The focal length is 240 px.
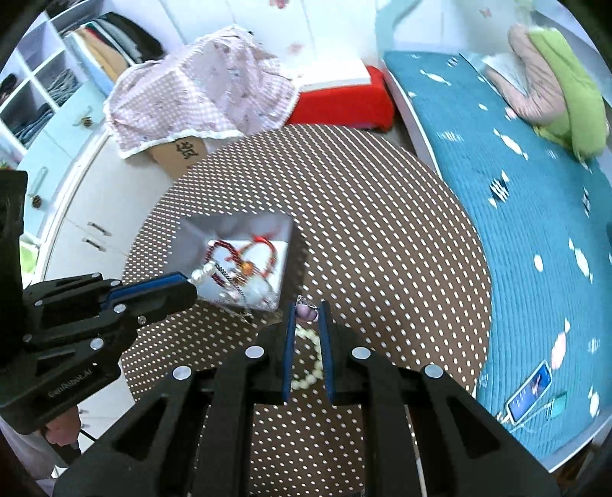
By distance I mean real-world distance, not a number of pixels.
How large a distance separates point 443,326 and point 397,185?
0.586 ft

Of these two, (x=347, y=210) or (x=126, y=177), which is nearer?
(x=347, y=210)

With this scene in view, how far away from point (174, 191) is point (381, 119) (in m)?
1.17

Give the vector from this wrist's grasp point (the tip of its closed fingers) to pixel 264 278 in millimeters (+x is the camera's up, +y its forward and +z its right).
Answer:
(3, 141, -48)

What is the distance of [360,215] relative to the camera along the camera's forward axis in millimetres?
277

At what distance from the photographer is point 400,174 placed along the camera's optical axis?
286 millimetres

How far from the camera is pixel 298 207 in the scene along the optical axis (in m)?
0.30

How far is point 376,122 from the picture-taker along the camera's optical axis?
114.3cm

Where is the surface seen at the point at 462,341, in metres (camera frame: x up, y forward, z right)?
(-0.095, 0.189, 0.161)

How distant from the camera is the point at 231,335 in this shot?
25.3cm

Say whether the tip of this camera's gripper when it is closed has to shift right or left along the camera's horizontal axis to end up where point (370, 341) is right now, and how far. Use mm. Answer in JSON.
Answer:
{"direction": "right", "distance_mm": 64}

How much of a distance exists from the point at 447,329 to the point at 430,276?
6.0 centimetres

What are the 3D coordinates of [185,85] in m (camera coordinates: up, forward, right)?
(0.567, 0.589, -0.414)

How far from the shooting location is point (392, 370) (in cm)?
6.6

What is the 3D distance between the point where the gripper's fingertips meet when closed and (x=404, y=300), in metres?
0.14

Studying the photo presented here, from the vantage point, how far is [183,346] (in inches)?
10.27

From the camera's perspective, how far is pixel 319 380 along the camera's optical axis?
211 millimetres

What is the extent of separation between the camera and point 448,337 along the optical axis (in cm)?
19.6

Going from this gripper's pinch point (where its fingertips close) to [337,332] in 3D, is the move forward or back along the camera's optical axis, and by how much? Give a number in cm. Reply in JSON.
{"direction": "back", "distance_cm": 3.7}

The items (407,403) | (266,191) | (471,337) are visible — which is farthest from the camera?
(266,191)

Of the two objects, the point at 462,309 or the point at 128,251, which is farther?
the point at 128,251

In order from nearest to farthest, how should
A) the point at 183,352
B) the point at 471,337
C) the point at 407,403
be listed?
the point at 407,403 → the point at 471,337 → the point at 183,352

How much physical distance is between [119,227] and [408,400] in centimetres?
110.9

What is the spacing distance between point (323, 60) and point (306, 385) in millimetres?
1548

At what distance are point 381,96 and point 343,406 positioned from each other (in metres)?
1.28

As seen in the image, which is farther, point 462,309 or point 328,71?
point 328,71

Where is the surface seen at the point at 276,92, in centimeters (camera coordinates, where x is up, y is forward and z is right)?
(80.0, 100.8, -14.8)
